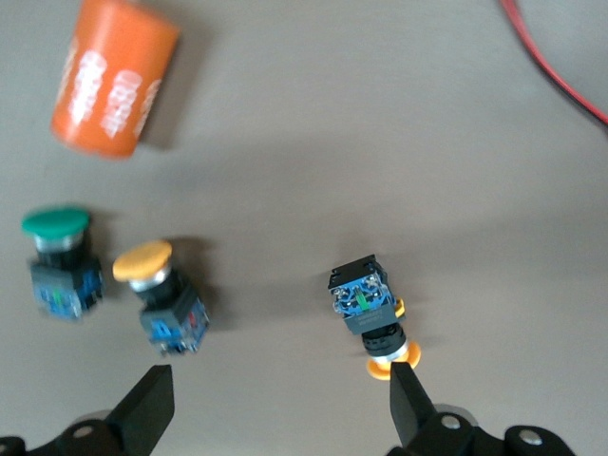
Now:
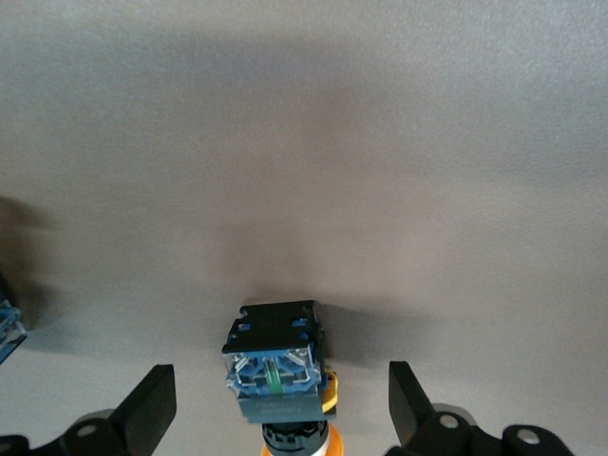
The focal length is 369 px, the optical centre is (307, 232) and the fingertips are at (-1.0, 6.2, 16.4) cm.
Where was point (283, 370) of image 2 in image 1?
[366, 292]
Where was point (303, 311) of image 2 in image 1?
[369, 259]
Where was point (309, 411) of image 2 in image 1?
[387, 317]
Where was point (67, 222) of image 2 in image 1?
[226, 242]
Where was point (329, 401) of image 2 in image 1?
[399, 309]
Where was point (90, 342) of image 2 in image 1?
[247, 319]
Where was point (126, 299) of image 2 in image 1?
[264, 284]
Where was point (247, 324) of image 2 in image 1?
[338, 275]
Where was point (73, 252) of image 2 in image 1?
[230, 259]
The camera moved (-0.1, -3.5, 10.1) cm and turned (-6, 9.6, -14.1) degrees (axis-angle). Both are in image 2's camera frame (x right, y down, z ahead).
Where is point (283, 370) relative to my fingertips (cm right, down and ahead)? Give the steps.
Same point in image 1: (366, 292)
Lens distortion: small
Without the rotation = (366, 292) rotated by (6, -9.6, 14.1) degrees = (293, 258)
Disparity in y = 258 - 370 = -112 px
Pixels from centre = 258 - 232 = 26 px
Depth = (focal length * move down - pixels from centre * move ahead) / disparity = (369 * (-3.5) - 26 * 10.1) / (-112) = (-1291.5 - 262.6) / (-112) = -1554.1 / (-112) = 13.9 cm
Right of the camera = (x - centre x) * depth / focal length = (283 - 307) * 13.9 / 369 = -0.9 cm
Down from the camera = (y - centre y) * depth / focal length = (370 - 232) * 13.9 / 369 = 5.2 cm
Offset = (right, down, depth) - fingertips = (-0.9, 5.2, 13.9) - (-1.0, 6.2, 16.4) = (0.1, -1.0, -2.5) cm
Between the fingers? maybe
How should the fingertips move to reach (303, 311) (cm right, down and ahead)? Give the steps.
Same point in image 1: (369, 259)
Lens distortion: small
Without the rotation = (369, 259) rotated by (6, -9.6, 14.1) degrees = (303, 227)
Disparity in y = 227 - 311 = -84 px
Pixels from centre = 227 - 232 = -5 px
Depth = (focal length * move down - pixels from centre * move ahead) / disparity = (369 * (-3.5) - (-5) * 10.1) / (-84) = (-1291.5 - (-50.5)) / (-84) = -1241 / (-84) = 14.8 cm
Right of the camera = (x - centre x) * depth / focal length = (303 - 307) * 14.8 / 369 = -0.2 cm
Down from the camera = (y - centre y) * depth / focal length = (311 - 232) * 14.8 / 369 = 3.2 cm
Offset = (right, down, depth) - fingertips = (-0.2, 3.2, 14.8) - (-1.0, 6.2, 16.4) = (0.8, -3.0, -1.6) cm
Between the fingers? no
